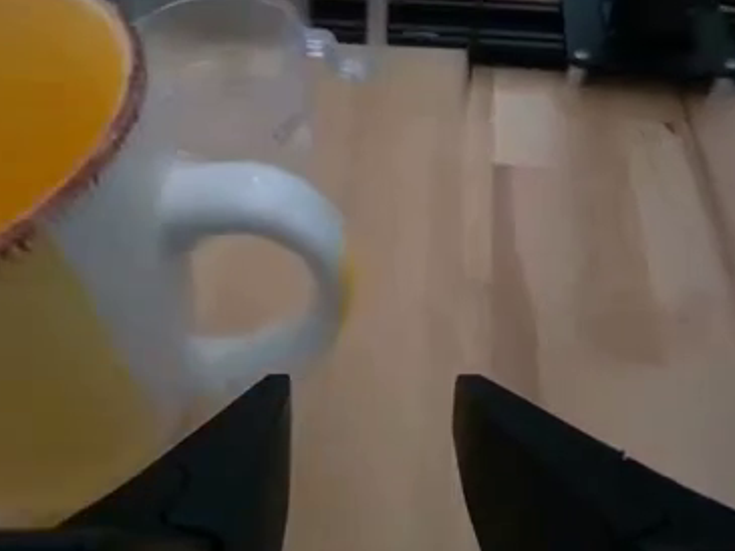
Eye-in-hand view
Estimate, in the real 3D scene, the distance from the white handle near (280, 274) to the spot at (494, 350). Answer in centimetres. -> 13.2 centimetres
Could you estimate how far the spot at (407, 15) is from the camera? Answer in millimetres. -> 557 millimetres
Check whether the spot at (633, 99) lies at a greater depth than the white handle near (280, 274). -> yes
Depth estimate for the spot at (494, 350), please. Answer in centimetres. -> 36.1 centimetres
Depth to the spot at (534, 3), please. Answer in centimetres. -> 56.0 centimetres
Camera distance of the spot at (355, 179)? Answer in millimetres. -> 448 millimetres
